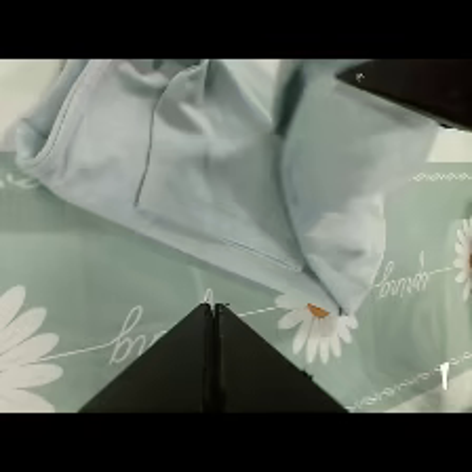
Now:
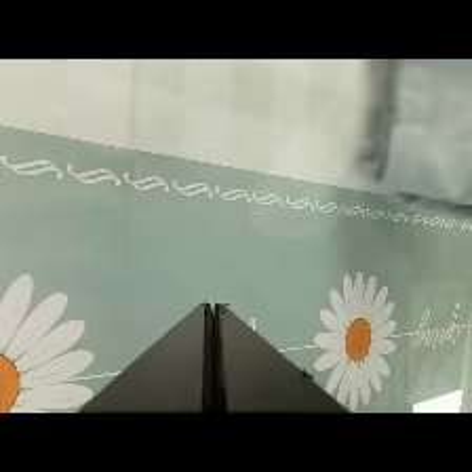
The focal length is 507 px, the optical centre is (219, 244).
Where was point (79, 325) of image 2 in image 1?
[40, 313]
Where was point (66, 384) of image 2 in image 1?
[35, 365]
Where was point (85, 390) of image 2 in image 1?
[55, 369]
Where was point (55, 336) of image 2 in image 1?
[19, 324]
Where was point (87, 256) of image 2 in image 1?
[38, 250]
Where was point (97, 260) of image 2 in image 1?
[48, 253]
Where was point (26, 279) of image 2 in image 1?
out of view
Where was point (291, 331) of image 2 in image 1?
[250, 297]
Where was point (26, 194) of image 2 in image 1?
out of view
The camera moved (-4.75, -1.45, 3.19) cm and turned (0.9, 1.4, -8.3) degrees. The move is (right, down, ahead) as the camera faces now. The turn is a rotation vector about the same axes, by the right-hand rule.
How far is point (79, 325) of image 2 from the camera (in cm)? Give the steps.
Match in image 1: (40, 313)
Lens distortion: small
Without the rotation = (40, 313) rotated by (-0.9, -1.4, 8.3) degrees = (17, 294)
Shift in x = 17 − 79 = -62 px
Pixels from centre = 17 − 219 = -202 px
Depth = (focal length × move right − pixels from centre × move ahead) / shift = (507 × (-4.75) − (-202) × 3.19) / (-62) = (-2408.25 − (-644.38)) / (-62) = -1763.87 / (-62) = 28.4 cm
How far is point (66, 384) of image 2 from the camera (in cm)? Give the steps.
Match in image 1: (35, 365)
Lens distortion: small
Without the rotation = (35, 365) rotated by (-0.9, -1.4, 8.3) degrees = (4, 345)
Shift in x = 4 − 66 = -62 px
Pixels from centre = 4 − 219 = -215 px
Depth = (focal length × move right − pixels from centre × move ahead) / shift = (507 × (-4.75) − (-215) × 3.19) / (-62) = (-2408.25 − (-685.85)) / (-62) = -1722.4 / (-62) = 27.8 cm
